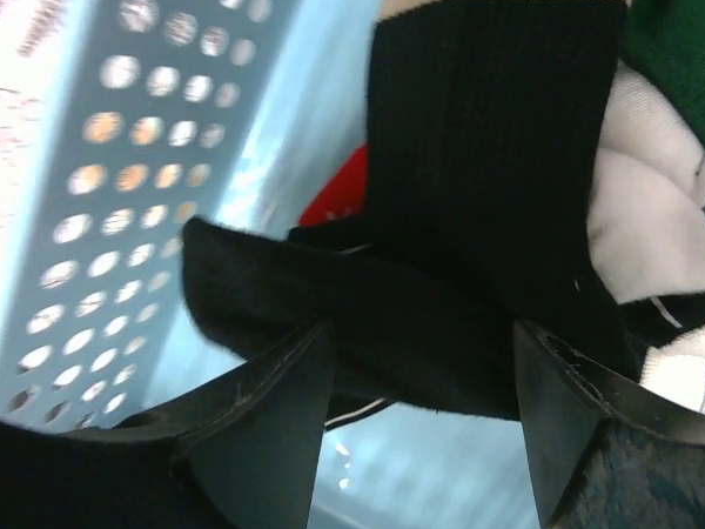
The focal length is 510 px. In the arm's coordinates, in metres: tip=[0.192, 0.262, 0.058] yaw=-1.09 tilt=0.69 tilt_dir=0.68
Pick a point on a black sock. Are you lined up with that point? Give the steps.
Black sock: at (476, 154)
Where the gripper would land if it went straight down: (422, 329)
Error right in the picture ≈ 0.016 m
Error up in the picture ≈ 0.049 m
Picture right, in the arm's axes = (cos(yaw), sin(yaw)) = (cos(-1.09), sin(-1.09)) = (0.462, -0.887)
Picture up, in the arm's axes = (-sin(yaw), cos(yaw)) = (0.887, 0.462)
Move = error right × picture right + error up × picture up = 0.016 × (0.462, -0.887) + 0.049 × (0.887, 0.462) = (0.051, 0.008) m
Goal = tip + move = (0.192, 0.262) + (0.051, 0.008) = (0.243, 0.270) m
Length of the move = √(0.051² + 0.008²) = 0.052 m
Lined up (within 0.02 m)? 0.052 ≥ 0.02, so no
